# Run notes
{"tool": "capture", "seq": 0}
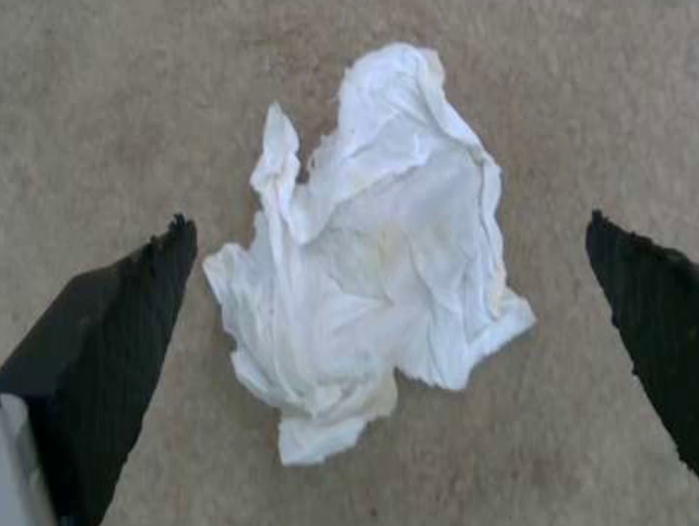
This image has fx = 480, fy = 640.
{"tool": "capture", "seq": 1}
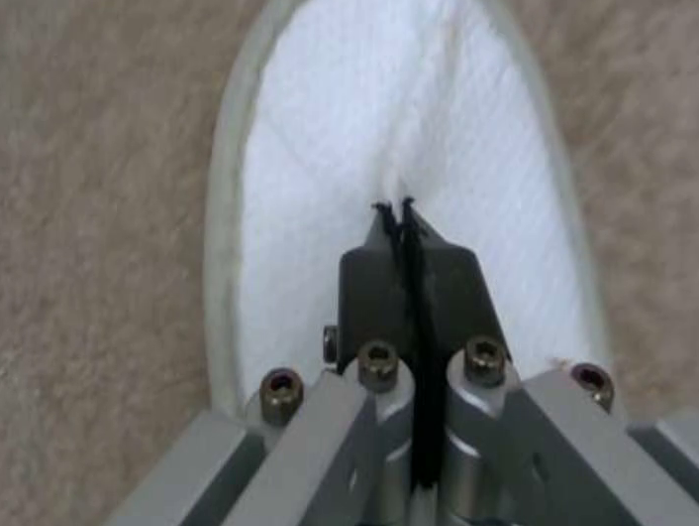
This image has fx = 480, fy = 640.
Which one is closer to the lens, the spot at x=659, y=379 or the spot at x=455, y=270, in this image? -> The spot at x=455, y=270.
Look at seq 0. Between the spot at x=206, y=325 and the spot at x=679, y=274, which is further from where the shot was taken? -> The spot at x=206, y=325.
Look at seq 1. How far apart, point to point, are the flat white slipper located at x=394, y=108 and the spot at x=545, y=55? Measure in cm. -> About 6.5 cm.
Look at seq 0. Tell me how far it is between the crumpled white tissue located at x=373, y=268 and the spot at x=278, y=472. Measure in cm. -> About 6.7 cm.
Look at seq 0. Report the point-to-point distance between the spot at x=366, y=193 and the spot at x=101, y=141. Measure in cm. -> About 12.4 cm.
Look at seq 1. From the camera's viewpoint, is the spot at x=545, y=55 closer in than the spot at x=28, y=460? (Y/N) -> N.
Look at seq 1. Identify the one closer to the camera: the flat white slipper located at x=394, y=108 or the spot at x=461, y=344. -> The spot at x=461, y=344.
